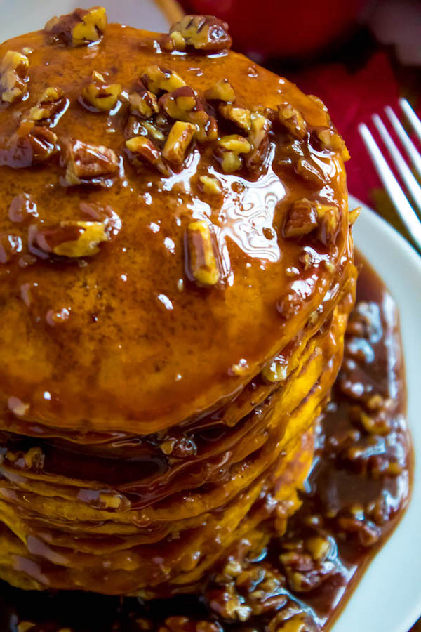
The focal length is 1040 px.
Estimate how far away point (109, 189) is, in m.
0.251
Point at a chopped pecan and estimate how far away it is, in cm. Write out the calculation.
Location: (70, 238)
Edges: (31, 240), (109, 237)
Apparent size = sqrt((109 - 31)**2 + (240 - 237)**2) = 78 px
True size ~ 1.8 cm
Depth = focal length * true size / apparent size = 1040 * 1.8 / 78 = 24.0 cm
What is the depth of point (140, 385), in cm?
23.9
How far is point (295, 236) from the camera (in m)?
0.256
